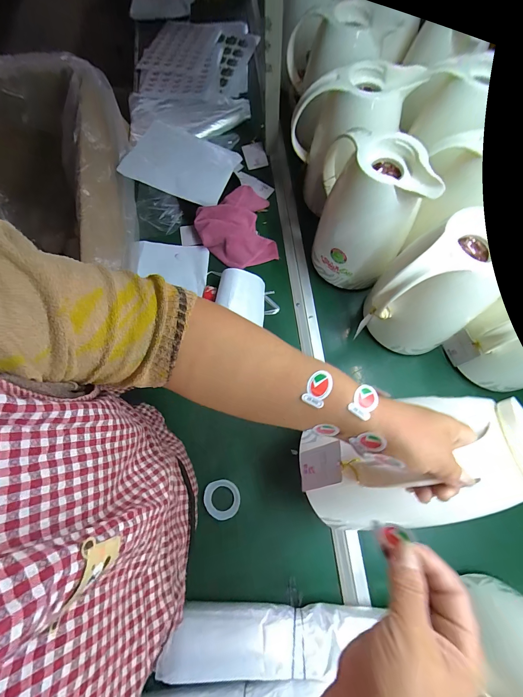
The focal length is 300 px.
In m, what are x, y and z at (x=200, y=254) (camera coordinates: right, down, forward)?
(-0.132, -0.202, 0.639)

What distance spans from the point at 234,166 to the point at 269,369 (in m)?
0.632

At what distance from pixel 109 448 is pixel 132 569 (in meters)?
0.103

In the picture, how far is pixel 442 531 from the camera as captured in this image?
0.528 m

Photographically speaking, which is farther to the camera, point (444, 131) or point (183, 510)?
point (444, 131)

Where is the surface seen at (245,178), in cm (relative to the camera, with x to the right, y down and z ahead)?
(-3.7, -39.5, 68.5)

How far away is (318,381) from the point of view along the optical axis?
24.5 cm

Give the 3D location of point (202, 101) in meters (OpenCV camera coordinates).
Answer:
(-0.150, -0.631, 0.754)

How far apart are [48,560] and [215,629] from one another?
0.377m

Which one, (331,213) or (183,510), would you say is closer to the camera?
(183,510)

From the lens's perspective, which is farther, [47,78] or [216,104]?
[216,104]

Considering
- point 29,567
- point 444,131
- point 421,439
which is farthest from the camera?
point 444,131

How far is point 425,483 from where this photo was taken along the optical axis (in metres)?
0.262

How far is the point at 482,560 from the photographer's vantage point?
1.607 feet

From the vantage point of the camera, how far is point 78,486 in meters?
0.205

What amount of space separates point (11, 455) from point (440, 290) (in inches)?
18.86

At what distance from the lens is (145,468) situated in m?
0.302

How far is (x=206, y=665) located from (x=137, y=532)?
1.055 ft

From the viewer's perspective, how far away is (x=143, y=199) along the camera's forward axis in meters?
0.667

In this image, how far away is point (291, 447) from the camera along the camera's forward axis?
1.713 feet

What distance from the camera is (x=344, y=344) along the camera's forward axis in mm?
638

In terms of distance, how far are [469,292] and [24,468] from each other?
0.496m

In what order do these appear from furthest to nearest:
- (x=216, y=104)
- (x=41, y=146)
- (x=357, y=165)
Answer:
1. (x=216, y=104)
2. (x=41, y=146)
3. (x=357, y=165)
